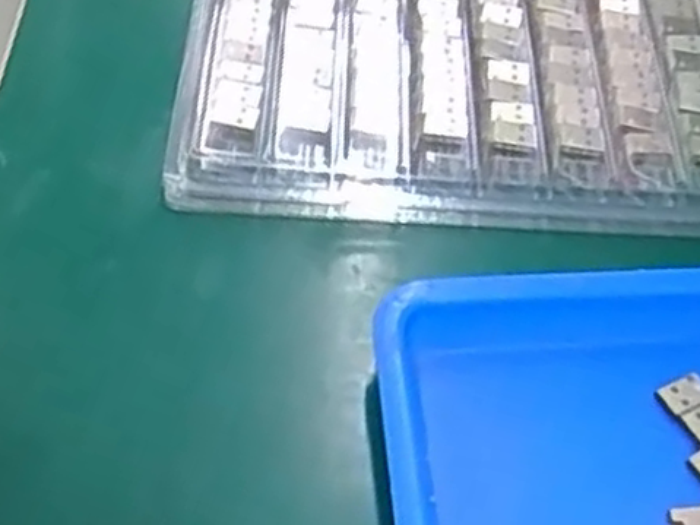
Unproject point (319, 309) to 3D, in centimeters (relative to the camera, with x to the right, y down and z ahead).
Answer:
(-1.1, 1.7, 37.8)

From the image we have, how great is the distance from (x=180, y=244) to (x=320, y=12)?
0.131 metres

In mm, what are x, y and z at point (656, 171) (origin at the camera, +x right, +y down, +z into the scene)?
(124, -37, 405)

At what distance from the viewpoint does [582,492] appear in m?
0.333

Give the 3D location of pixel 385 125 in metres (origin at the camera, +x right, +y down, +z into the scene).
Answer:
(0.014, -0.056, 0.414)

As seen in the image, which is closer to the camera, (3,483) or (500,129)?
(3,483)

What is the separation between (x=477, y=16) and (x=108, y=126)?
0.554ft

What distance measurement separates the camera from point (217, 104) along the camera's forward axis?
0.419 meters

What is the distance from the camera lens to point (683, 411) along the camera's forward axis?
348 millimetres

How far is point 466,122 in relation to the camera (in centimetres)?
41.8

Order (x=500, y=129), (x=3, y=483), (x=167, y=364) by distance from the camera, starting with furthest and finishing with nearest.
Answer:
(x=500, y=129) → (x=167, y=364) → (x=3, y=483)

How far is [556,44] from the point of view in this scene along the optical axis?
447 mm

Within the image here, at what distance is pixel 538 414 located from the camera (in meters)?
0.351

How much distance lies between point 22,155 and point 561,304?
8.73 inches

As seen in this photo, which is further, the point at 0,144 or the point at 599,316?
the point at 0,144

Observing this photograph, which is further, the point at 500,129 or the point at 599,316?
the point at 500,129

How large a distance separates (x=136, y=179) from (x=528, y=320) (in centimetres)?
16.7

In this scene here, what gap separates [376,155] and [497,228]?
5.7cm

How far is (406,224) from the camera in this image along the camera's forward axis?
0.403 metres

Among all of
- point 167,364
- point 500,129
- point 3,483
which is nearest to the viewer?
point 3,483

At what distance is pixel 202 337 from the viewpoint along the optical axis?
0.377 m

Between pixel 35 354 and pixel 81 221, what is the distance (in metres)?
0.061

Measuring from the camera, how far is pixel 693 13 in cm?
45.9
